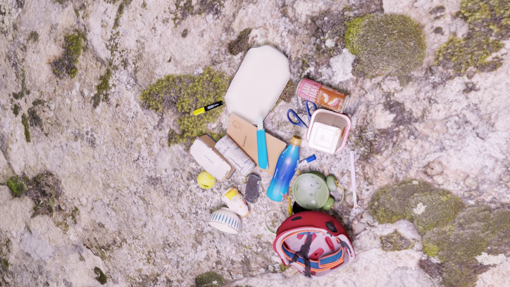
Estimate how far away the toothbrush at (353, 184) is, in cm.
108.3
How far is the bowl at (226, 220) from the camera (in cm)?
127.3
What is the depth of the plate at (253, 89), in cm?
114.3
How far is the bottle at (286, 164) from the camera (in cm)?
112.2
